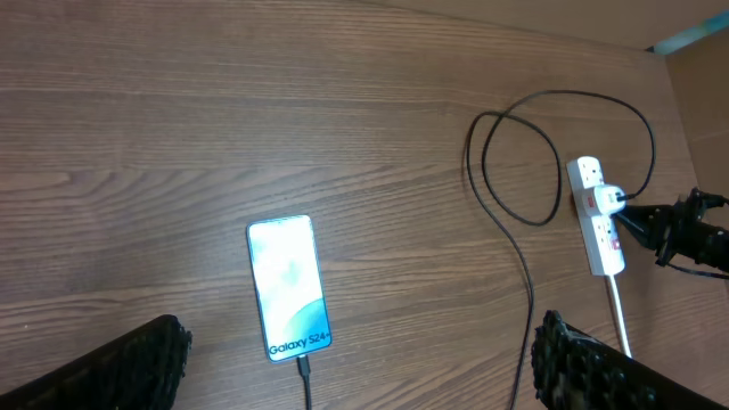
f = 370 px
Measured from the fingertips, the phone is 35 cm away.
